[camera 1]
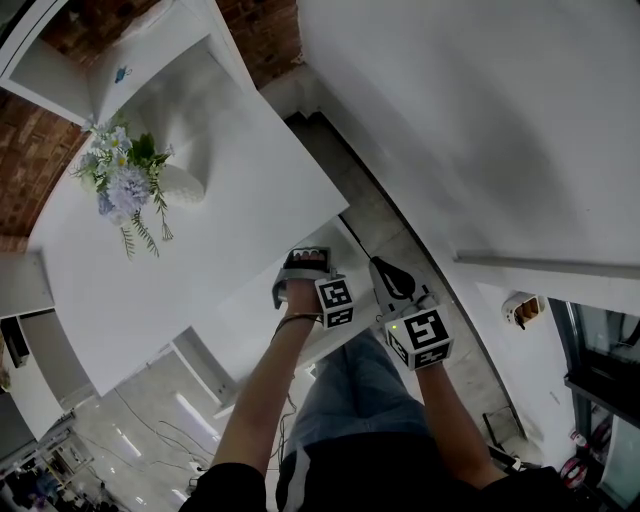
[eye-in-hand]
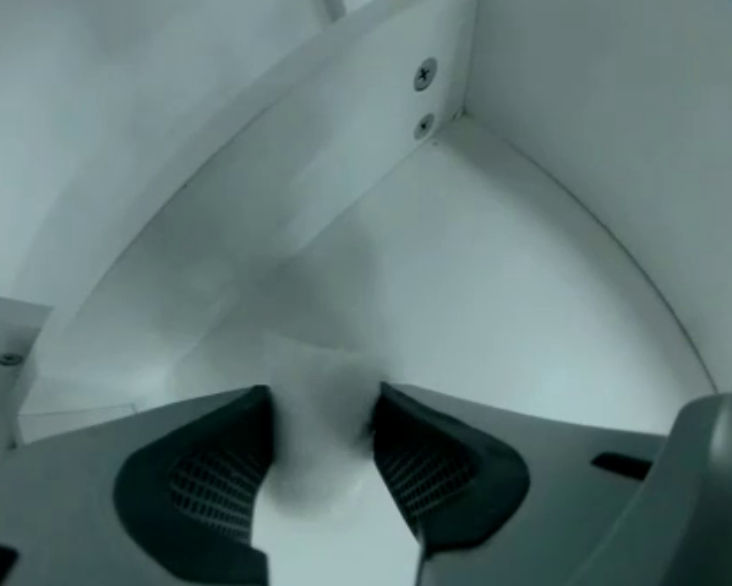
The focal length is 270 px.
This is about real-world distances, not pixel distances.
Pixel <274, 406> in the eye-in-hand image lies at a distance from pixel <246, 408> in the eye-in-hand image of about 0.8 inches.
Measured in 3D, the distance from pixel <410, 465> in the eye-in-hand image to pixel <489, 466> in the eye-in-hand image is 1.4 inches.
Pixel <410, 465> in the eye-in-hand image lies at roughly 3.2 inches from the camera.
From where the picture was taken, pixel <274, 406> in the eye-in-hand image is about 3.7 inches away.
